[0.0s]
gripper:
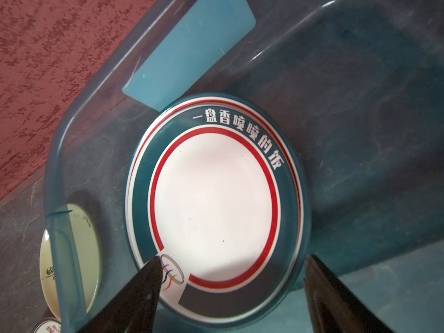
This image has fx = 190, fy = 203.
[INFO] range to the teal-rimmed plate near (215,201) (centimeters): 18.7
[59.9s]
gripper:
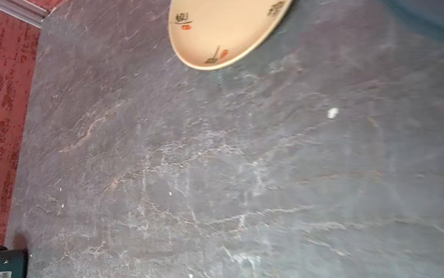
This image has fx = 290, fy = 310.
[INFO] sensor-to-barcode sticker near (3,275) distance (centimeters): 44.1
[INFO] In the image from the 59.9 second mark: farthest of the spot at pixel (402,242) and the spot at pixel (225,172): spot at pixel (225,172)
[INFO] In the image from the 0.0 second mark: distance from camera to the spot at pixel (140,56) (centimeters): 14.9
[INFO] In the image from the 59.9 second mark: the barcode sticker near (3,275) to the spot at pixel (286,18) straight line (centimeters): 56.7
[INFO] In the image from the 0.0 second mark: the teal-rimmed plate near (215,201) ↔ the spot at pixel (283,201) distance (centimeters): 6.9
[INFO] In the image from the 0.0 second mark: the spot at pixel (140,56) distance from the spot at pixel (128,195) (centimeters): 13.8
